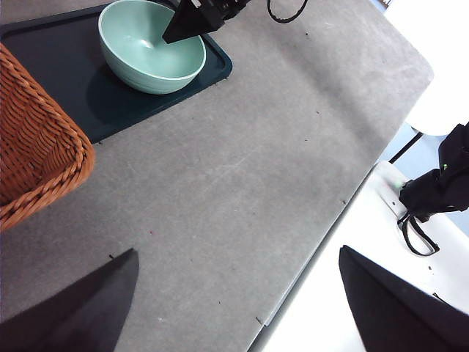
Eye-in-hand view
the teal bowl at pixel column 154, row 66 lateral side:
Left.
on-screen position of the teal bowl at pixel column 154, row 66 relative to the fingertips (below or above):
Above.
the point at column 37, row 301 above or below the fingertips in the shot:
Below.
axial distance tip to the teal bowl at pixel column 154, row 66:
35.1 centimeters.
